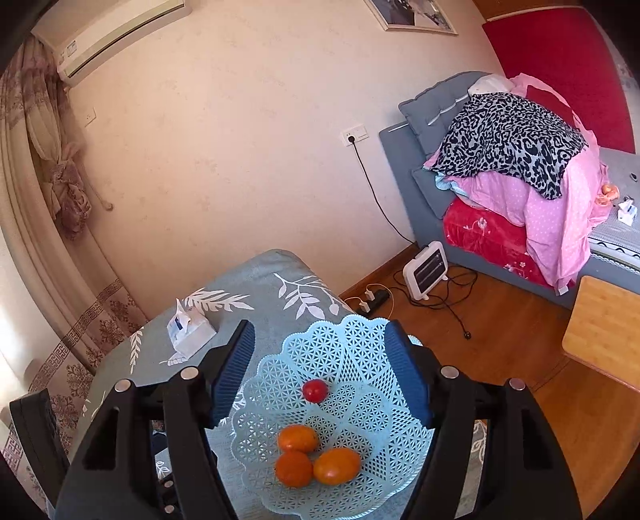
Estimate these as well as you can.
- proximity winner pixel (407, 103) vs pixel (278, 382): Pixel (278, 382).
- pixel (362, 299) distance from lens: 1.50 m.
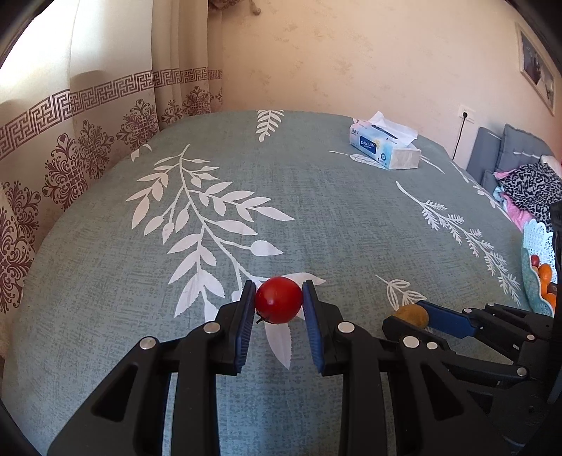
- proximity winner pixel (236, 252) vs pixel (356, 68): Pixel (236, 252).
- pixel (210, 84) distance from lens: 0.83 m.
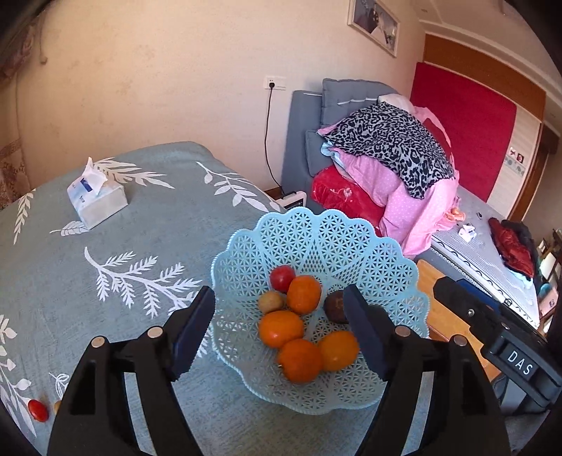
- pixel (294, 71) distance from lens: 1.21 m.
